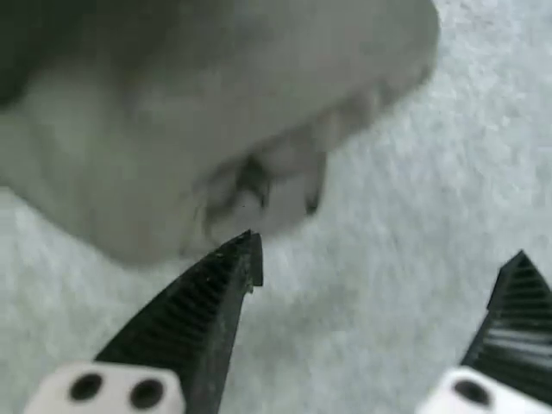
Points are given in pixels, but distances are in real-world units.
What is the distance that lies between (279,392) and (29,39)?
202 mm

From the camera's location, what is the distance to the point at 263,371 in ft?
0.68

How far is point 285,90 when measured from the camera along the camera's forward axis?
16.7 cm

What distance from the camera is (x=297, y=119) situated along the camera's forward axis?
0.17 metres

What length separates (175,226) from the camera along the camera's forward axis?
178 millimetres

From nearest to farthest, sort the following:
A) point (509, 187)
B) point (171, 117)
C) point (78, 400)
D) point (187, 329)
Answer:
point (78, 400) < point (187, 329) < point (171, 117) < point (509, 187)

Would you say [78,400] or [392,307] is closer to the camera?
[78,400]

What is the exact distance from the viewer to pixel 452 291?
20.4 centimetres

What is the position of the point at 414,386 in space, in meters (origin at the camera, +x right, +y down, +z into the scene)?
(0.080, 0.104, 0.220)

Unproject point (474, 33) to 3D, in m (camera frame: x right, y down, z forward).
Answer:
(0.086, -0.071, 0.167)

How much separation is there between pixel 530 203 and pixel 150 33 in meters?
0.19

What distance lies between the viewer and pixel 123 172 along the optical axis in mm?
170

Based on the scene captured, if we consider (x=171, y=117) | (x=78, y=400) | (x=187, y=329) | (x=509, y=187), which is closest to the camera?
(x=78, y=400)

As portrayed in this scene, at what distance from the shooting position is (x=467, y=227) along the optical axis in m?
0.19

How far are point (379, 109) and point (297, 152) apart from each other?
0.131 ft

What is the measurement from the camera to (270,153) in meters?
0.17

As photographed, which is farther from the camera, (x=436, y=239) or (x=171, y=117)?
(x=436, y=239)

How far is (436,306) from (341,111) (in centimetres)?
11.4

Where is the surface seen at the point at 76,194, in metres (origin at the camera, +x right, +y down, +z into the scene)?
(-0.085, -0.003, 0.171)

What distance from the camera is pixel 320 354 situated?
0.681 feet

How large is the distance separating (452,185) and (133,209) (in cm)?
14.8

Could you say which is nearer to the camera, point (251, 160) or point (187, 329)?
point (187, 329)

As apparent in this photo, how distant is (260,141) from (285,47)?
0.131 ft
